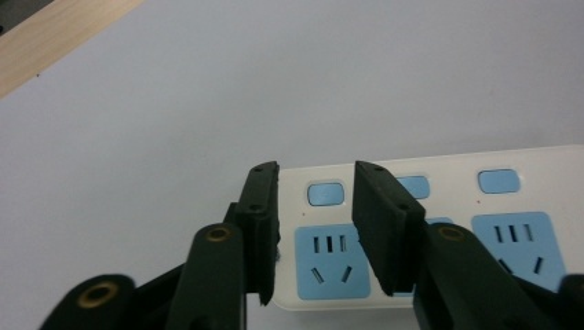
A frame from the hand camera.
**Question:** Does the small blue button at <497, 180> have a width smaller than 0.022 m?
A: No
B: Yes
**Answer:** B

**Question:** If the small blue button at <497, 180> had to go to where the blue switch button at <415, 183> is, what would the move be in the camera's left/right, up/down and forward/back directions?
A: 0.039 m to the right; 0.002 m down; 0.005 m forward
B: 0.039 m to the left; 0.002 m down; 0.005 m forward
**Answer:** B

